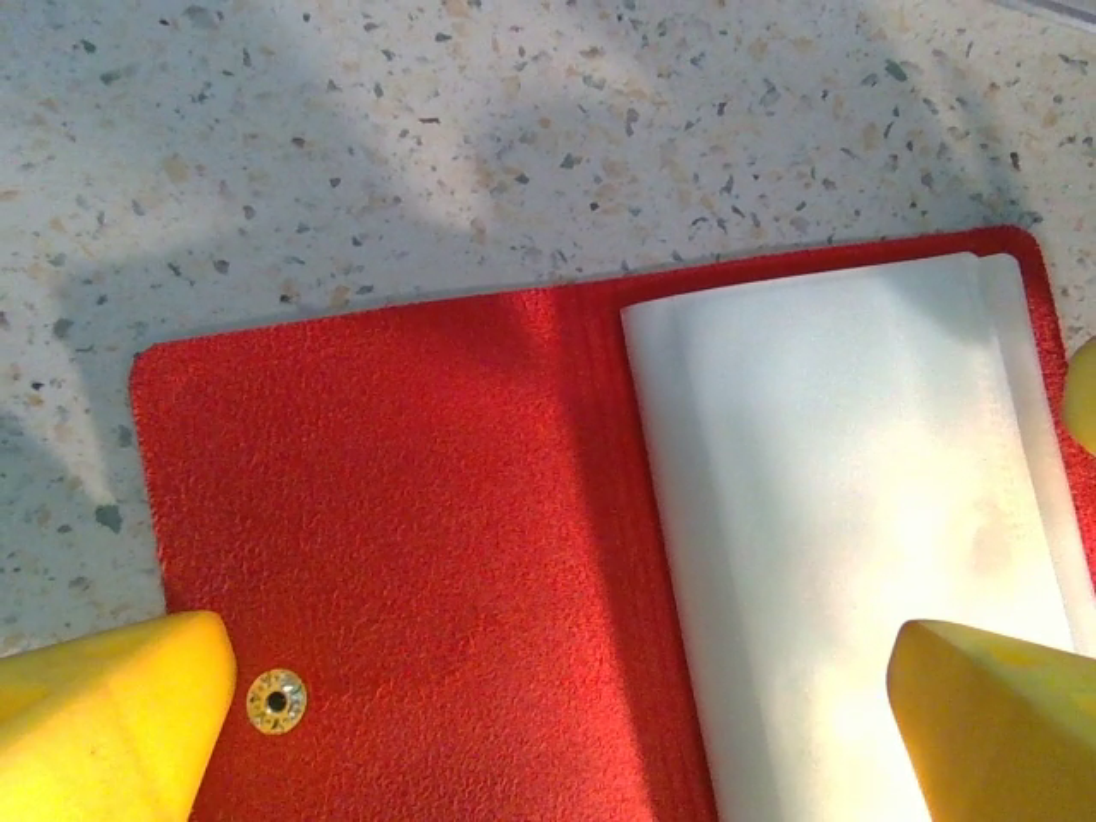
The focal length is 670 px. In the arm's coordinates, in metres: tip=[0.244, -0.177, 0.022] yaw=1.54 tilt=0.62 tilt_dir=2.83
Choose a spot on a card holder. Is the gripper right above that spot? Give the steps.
Card holder: at (430, 516)
Spot straight below the gripper: (543, 638)
Offset right in the image ≈ -0.018 m
Offset up in the image ≈ 0.018 m
Image right, in the arm's axes = (cos(yaw), sin(yaw)) = (cos(1.54), sin(1.54)) = (0.031, 1.000)
Image up, in the arm's axes = (-sin(yaw), cos(yaw)) = (-1.000, 0.031)
Move = offset right × image right + offset up × image up = -0.018 × (0.031, 1.000) + 0.018 × (-1.000, 0.031) = (-0.019, -0.017) m
New position = tip + move = (0.244, -0.177) + (-0.019, -0.017) = (0.225, -0.194) m
Distance to move = √((-0.019)² + (-0.017)²) = 0.025 m
Lined up (within 0.02 m)? 0.025 ≥ 0.02, so no
